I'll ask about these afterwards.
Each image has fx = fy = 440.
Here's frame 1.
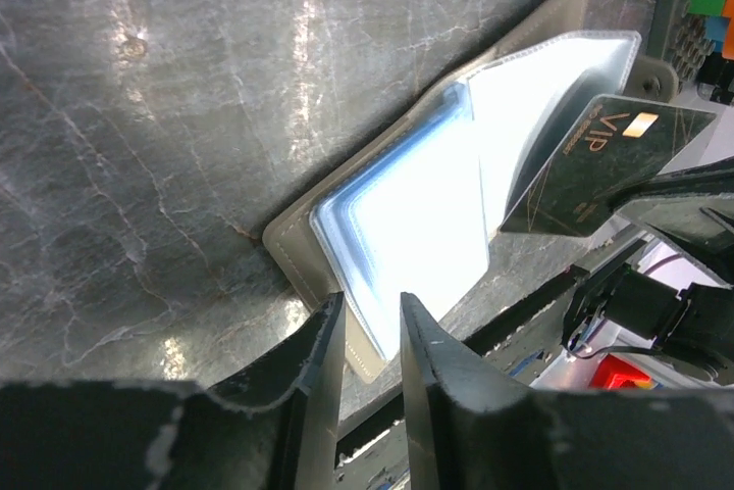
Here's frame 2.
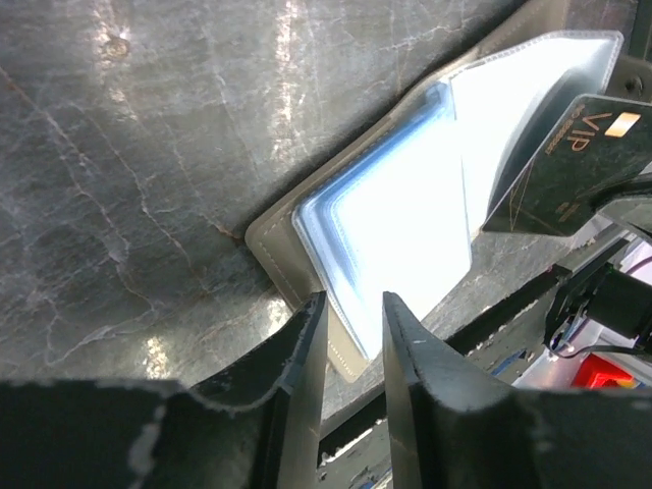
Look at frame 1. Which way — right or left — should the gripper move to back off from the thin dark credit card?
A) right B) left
B)
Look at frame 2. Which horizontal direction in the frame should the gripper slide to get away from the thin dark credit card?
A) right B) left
B)
